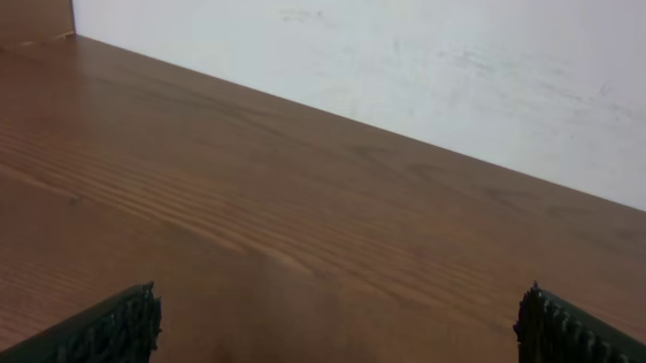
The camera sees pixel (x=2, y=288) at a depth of 25.2cm.
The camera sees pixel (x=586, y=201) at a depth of 56.6cm.
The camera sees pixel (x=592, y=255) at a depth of 44.4cm.
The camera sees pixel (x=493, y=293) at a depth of 34.9cm.
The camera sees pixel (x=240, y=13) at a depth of 57.1cm.
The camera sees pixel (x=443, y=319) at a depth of 30.9cm.
